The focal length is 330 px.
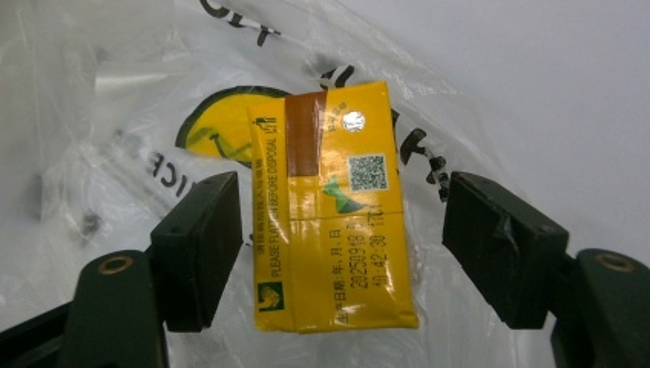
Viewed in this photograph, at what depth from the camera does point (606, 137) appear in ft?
0.588

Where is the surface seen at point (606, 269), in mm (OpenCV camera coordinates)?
(53, 16, 62)

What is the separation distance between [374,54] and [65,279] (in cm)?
22.3

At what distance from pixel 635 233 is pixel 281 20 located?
22.9 cm

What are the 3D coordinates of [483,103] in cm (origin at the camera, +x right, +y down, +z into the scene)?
(9.3, -4.7, 19.3)

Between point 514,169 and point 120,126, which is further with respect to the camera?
point 120,126

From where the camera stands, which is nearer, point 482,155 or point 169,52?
point 482,155

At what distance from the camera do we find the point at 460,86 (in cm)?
19.8

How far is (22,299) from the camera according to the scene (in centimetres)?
20.1

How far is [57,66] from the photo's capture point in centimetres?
19.9

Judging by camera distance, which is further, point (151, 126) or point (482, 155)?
point (151, 126)

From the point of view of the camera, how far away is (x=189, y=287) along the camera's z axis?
0.232 feet

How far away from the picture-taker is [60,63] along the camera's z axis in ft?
0.655

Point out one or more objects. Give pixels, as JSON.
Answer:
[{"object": "yellow carton", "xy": [333, 215]}]

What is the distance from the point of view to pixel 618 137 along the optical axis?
17.8 cm

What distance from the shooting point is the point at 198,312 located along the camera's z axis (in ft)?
0.239

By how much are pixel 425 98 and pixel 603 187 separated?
0.109 meters

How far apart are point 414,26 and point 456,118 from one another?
7.7cm
